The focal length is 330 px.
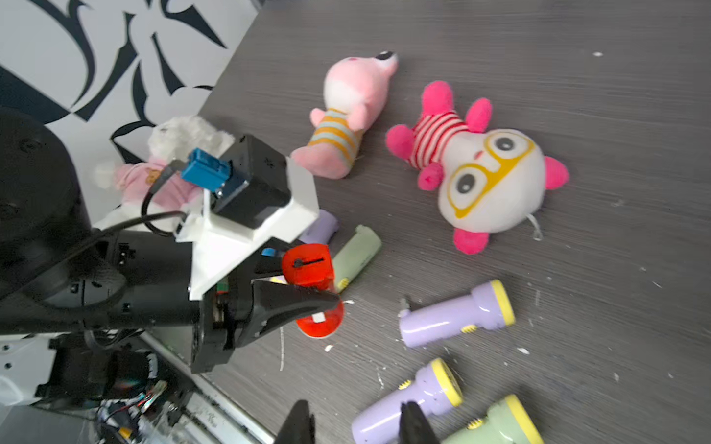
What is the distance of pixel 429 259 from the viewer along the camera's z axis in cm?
41.3

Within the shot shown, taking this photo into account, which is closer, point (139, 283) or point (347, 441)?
point (139, 283)

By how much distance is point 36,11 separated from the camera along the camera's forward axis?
1.748ft

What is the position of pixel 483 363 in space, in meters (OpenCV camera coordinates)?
(0.138, 0.143, 0.348)

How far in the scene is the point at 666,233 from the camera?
32.8 cm

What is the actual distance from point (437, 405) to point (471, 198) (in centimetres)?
19.8

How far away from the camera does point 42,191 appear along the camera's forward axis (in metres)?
0.130

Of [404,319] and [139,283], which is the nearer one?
[139,283]

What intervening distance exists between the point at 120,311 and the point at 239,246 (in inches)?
3.10

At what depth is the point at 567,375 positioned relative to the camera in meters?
0.317

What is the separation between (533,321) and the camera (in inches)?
13.59

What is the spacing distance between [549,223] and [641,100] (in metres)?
0.182

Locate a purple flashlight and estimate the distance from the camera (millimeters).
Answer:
(456, 318), 342 millimeters

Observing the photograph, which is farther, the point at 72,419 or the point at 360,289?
the point at 72,419

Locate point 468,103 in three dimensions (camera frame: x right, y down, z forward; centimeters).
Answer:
(16.5, -16.1, 47.6)

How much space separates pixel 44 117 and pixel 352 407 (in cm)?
66.7

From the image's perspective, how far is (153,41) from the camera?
0.674 m

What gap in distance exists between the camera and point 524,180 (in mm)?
323
